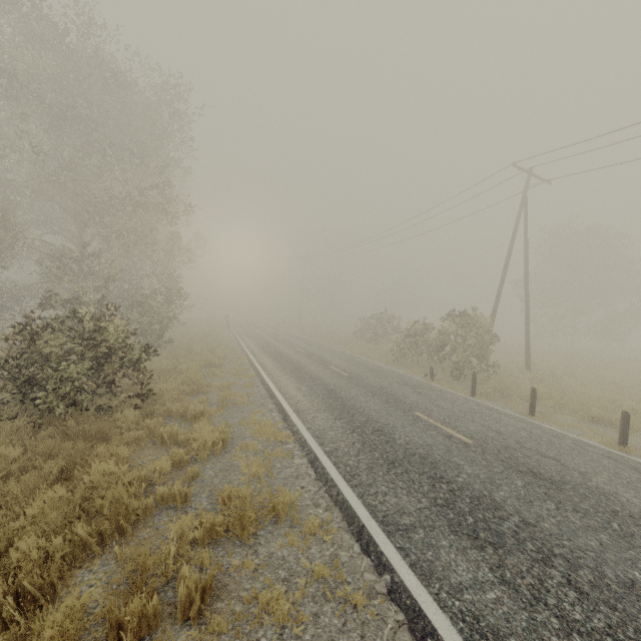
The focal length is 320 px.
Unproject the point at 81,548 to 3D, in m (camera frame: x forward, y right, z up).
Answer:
(4.08, -3.04, -2.90)

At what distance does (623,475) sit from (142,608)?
28.1ft

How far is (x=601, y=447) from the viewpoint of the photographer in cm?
813

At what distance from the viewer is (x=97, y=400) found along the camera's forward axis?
8602 millimetres

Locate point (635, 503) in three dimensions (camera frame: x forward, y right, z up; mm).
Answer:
(5414, 5321, -3088)

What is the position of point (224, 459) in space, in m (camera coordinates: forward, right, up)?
(6.67, -1.99, -2.89)

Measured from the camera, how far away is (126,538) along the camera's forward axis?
434 cm

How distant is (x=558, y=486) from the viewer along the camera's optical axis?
580 cm

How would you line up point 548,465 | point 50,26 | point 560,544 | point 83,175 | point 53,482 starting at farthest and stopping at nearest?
point 83,175, point 50,26, point 548,465, point 53,482, point 560,544

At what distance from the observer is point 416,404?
417 inches

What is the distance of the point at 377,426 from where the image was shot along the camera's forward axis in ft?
27.6

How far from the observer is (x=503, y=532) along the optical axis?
14.8ft

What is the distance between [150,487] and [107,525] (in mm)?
1380

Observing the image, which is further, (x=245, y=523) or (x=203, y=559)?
(x=245, y=523)

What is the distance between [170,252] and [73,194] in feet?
20.9

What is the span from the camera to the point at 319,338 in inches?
1347

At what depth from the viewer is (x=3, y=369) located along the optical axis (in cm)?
741

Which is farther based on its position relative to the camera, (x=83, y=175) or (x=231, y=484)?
(x=83, y=175)

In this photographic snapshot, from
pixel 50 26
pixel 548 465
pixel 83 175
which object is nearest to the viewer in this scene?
pixel 548 465

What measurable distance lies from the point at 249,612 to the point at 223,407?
679 centimetres

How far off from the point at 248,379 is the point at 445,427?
843 centimetres

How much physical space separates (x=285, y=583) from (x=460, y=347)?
14.1 m

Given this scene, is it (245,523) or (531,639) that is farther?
(245,523)
